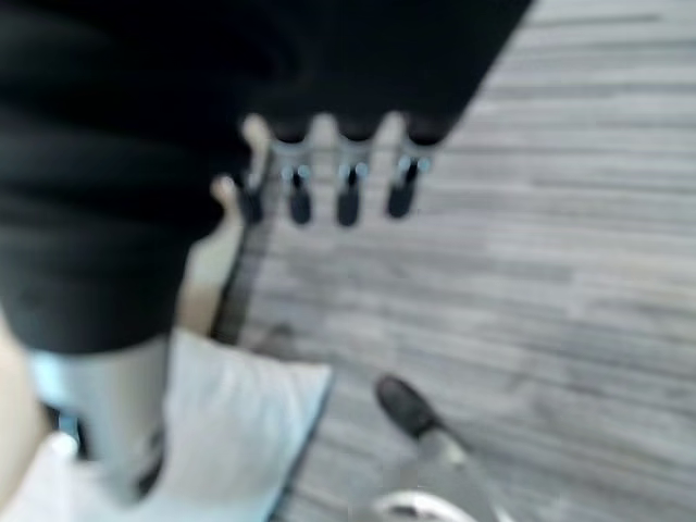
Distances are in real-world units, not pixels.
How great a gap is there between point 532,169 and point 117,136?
691mm

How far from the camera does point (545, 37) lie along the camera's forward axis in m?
0.666

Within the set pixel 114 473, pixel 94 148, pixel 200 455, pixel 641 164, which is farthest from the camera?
pixel 641 164

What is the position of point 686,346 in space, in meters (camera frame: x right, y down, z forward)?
(0.489, 0.095, 0.467)

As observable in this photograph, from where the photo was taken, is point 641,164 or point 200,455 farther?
point 641,164

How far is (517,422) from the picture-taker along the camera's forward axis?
0.512 m

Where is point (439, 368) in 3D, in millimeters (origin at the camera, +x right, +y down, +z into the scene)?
(180, 150, 570)

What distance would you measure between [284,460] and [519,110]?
74.6 cm

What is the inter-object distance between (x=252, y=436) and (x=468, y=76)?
20.66 inches

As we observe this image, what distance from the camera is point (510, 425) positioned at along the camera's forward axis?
51.3cm

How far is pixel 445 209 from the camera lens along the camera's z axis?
0.641m

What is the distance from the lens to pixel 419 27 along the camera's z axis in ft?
0.208

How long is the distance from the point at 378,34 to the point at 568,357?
23.14 inches

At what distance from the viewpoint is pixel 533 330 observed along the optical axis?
21.20 inches

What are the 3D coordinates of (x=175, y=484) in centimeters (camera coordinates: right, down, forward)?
(-19.2, 25.5, 42.5)

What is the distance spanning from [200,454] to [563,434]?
50.0cm

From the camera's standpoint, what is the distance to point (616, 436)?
0.468 meters

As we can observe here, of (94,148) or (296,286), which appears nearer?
(94,148)

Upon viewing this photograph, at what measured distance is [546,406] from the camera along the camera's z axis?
19.88 inches

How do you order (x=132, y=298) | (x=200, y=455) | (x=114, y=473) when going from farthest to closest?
1. (x=200, y=455)
2. (x=114, y=473)
3. (x=132, y=298)

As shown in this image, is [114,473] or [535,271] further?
[535,271]

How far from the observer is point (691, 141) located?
52.7 cm

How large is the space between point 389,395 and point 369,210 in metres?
0.356
